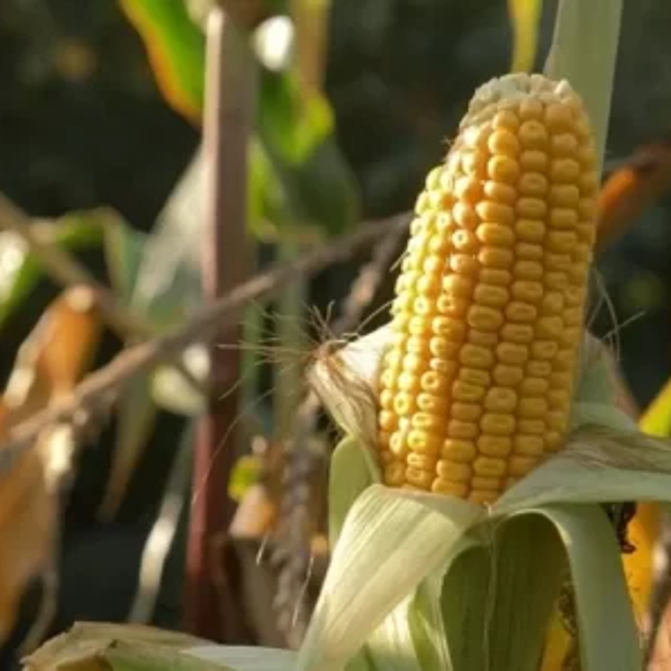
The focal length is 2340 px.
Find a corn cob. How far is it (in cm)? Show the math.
Pixel: (491, 296)
Opposite edges: (446, 494), (537, 75)
Apparent span = sqrt((537 - 446)^2 + (494 - 75)^2) = 429 px
True span: about 11.6 cm
Depth = focal length * true span / apparent span = 2340 * 11.6 / 429 = 63.3 cm
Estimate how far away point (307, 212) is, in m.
1.025
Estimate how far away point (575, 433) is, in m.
0.656
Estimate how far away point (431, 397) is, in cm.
64.3
